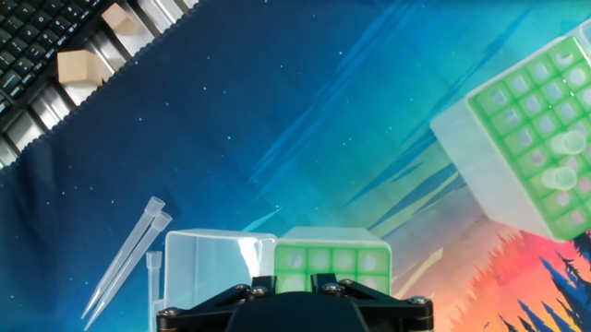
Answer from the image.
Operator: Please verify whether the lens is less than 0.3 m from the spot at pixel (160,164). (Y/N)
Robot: N
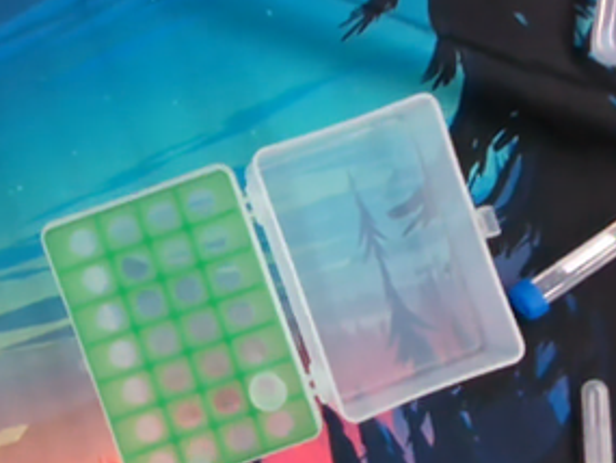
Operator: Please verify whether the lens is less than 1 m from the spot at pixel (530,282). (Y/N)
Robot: Y
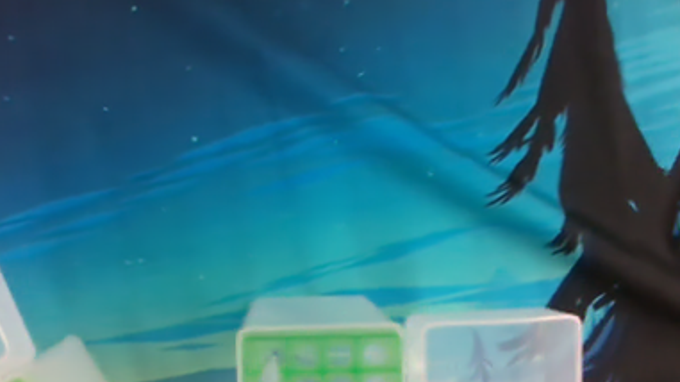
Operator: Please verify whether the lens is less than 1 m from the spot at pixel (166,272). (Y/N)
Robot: Y
